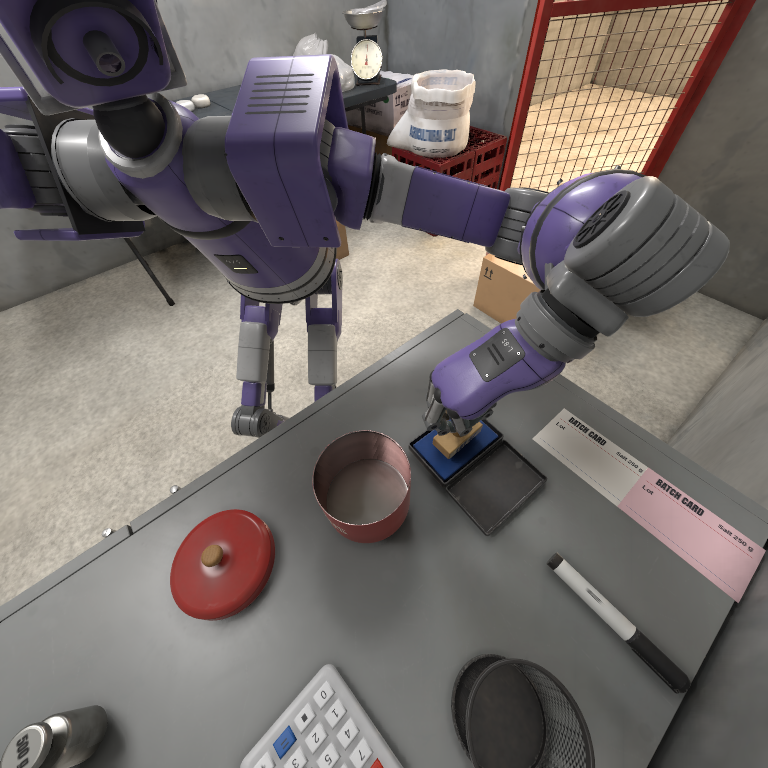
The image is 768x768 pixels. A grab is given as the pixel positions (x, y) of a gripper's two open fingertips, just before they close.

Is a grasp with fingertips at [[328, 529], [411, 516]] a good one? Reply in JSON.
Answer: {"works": true}

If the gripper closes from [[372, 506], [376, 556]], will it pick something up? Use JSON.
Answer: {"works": true}

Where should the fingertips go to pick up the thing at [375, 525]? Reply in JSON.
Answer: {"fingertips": [[331, 538], [412, 520]]}

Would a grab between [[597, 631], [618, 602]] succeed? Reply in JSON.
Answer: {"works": true}

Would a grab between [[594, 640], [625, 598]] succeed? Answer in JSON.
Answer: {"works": true}

